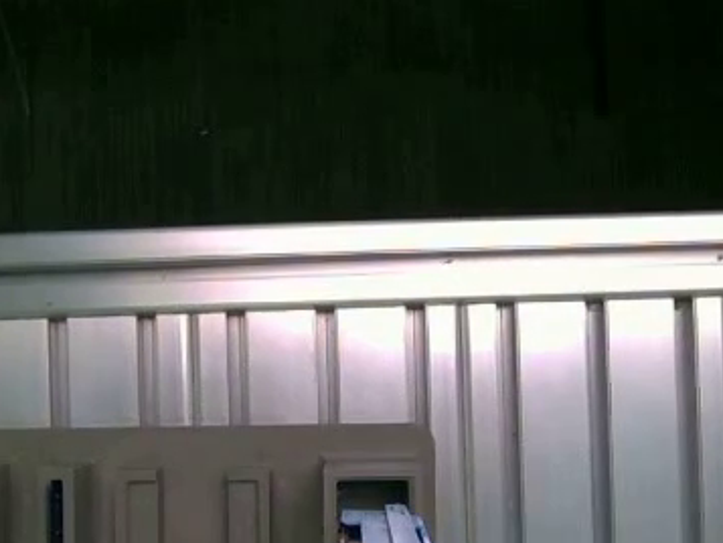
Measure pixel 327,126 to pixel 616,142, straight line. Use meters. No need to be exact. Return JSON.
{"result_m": 0.4}
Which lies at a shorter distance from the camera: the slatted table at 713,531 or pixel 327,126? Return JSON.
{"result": "slatted table at 713,531"}
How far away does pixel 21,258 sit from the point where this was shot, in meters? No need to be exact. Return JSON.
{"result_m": 0.4}
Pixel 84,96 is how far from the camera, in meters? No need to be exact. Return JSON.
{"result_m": 1.2}
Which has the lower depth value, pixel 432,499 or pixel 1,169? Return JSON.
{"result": "pixel 432,499"}
